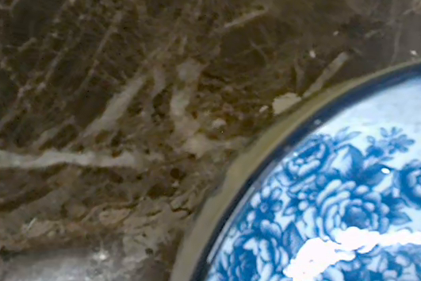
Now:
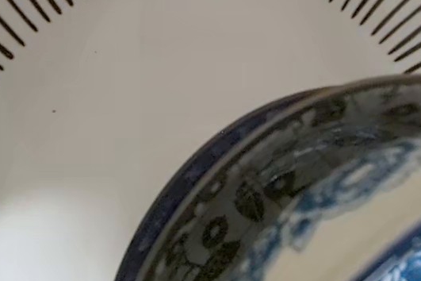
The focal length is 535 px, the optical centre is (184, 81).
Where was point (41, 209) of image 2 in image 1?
out of view
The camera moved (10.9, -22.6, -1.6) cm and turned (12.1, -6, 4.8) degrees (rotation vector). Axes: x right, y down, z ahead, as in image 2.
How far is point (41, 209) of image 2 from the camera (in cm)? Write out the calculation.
Same point in image 1: out of view, so can't triangulate
Depth: about 15.6 cm
